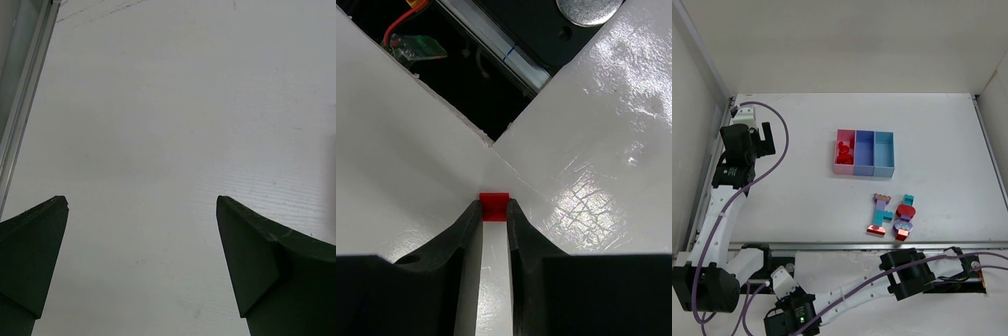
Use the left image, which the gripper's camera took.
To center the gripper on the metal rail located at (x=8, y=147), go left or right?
Confirmed: left.

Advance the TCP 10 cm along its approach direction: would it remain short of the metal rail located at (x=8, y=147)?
yes

